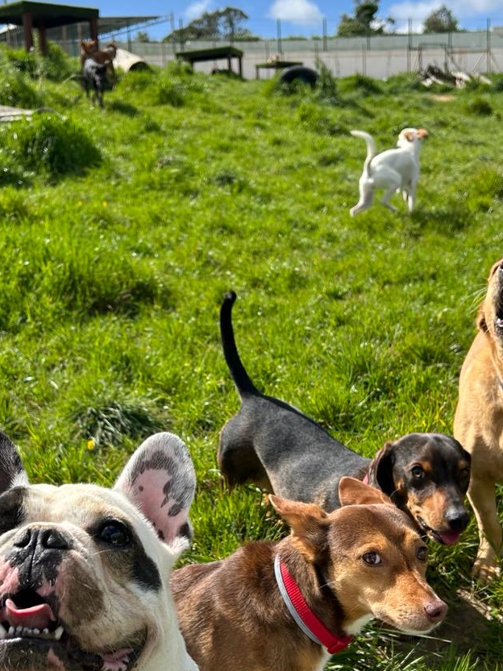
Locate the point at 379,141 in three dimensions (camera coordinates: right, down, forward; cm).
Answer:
(259, -392, 1675)

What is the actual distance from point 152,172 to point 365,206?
2985 millimetres

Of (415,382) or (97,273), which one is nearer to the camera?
(415,382)

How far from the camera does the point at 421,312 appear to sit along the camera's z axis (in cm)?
666

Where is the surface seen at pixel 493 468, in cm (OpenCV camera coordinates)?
(124, 69, 400)

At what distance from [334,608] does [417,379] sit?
2.85 m

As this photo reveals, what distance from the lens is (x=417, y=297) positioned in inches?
284

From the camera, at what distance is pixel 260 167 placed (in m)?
13.1

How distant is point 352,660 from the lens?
131 inches

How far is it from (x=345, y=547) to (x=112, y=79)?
17.8 m

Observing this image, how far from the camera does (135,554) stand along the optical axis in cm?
166

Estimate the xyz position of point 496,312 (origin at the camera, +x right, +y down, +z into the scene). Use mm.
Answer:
(1195, -102, 3939)

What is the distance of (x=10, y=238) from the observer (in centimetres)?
694

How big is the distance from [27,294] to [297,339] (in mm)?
2220

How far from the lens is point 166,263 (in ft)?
25.5

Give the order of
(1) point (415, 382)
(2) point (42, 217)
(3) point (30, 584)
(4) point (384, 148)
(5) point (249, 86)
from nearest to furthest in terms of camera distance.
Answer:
1. (3) point (30, 584)
2. (1) point (415, 382)
3. (2) point (42, 217)
4. (4) point (384, 148)
5. (5) point (249, 86)

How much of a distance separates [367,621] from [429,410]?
2356 mm

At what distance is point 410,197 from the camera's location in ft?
35.1

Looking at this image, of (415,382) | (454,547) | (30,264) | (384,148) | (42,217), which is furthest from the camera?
(384,148)

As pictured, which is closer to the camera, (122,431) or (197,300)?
(122,431)

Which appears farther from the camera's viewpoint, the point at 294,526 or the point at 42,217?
the point at 42,217

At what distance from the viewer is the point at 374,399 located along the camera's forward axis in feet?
17.5

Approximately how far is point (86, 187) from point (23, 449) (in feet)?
20.2
